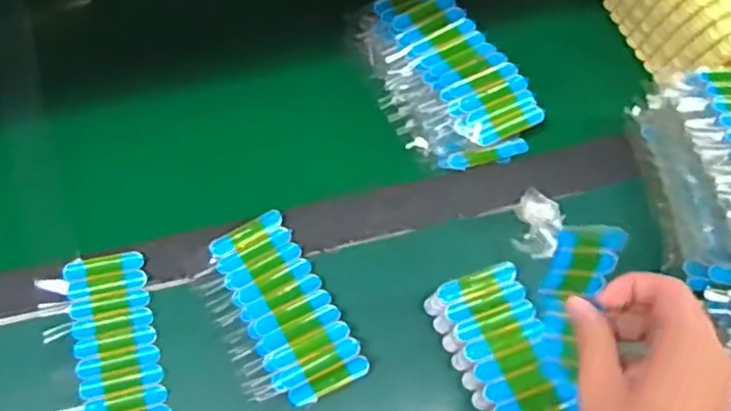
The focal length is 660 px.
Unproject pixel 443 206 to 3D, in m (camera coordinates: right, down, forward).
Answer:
(0.064, 0.001, 0.583)

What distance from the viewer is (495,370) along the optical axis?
1.626 feet

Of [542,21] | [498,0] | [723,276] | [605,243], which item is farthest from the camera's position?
[498,0]

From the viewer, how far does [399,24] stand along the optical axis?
623 mm

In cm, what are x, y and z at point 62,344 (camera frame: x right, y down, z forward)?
(-23.1, 10.6, 47.2)

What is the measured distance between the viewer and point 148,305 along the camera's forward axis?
497 mm

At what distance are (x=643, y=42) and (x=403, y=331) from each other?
0.372 m

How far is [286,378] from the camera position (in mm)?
480

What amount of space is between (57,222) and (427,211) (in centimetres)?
31.1

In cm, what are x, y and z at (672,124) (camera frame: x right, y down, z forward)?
(24.5, -6.5, 59.0)

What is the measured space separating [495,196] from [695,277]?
0.161 meters

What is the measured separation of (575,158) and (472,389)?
0.748ft

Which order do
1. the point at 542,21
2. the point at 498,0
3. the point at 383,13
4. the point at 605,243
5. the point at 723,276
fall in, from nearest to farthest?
1. the point at 605,243
2. the point at 723,276
3. the point at 383,13
4. the point at 542,21
5. the point at 498,0

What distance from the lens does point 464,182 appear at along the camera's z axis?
60.1 centimetres

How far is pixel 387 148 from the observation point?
0.603 metres

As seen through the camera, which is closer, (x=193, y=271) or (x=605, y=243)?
(x=605, y=243)

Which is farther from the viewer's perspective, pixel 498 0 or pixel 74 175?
pixel 498 0

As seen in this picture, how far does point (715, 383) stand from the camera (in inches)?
14.80

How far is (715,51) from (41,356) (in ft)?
1.972

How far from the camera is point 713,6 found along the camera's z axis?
61.0 centimetres

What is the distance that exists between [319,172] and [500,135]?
0.157 m

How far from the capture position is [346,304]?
1.729ft

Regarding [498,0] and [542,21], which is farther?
[498,0]
